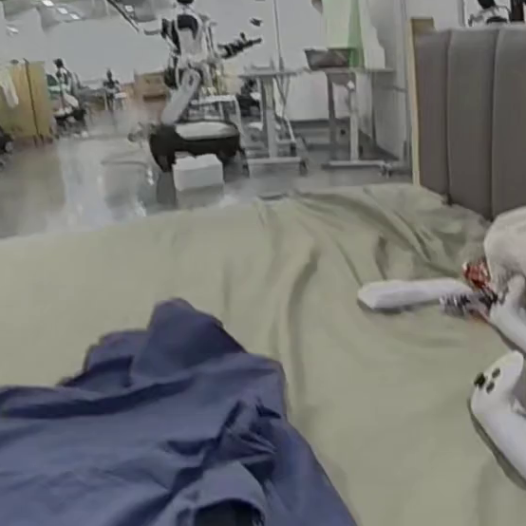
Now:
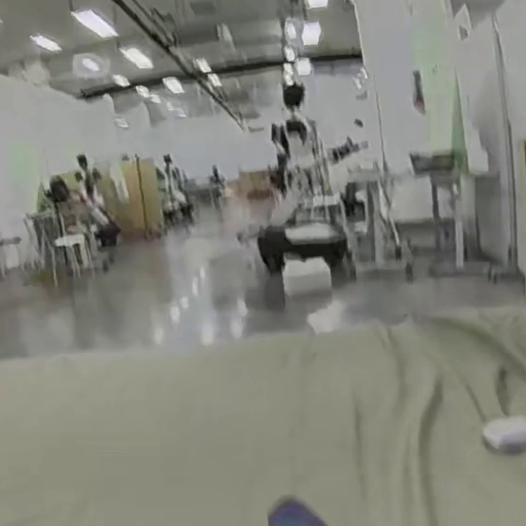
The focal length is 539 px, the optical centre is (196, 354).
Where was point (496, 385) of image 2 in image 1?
[375, 252]
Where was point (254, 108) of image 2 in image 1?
[151, 11]
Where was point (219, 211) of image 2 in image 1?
[113, 114]
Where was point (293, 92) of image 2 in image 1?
out of view
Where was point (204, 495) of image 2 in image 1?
[62, 368]
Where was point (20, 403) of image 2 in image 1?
out of view
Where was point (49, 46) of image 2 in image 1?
out of view
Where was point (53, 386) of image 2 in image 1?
out of view
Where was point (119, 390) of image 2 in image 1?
out of view
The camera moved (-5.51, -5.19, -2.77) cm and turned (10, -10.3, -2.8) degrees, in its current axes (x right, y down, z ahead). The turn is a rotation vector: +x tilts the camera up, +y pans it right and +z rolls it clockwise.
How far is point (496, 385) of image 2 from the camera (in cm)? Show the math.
Match in image 1: (375, 252)
Lens distortion: too large to triangulate
Estimated depth ≈ 75.5 cm
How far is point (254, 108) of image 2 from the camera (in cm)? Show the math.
Match in image 1: (151, 11)
Lens distortion: too large to triangulate
Estimated depth ≈ 749.0 cm
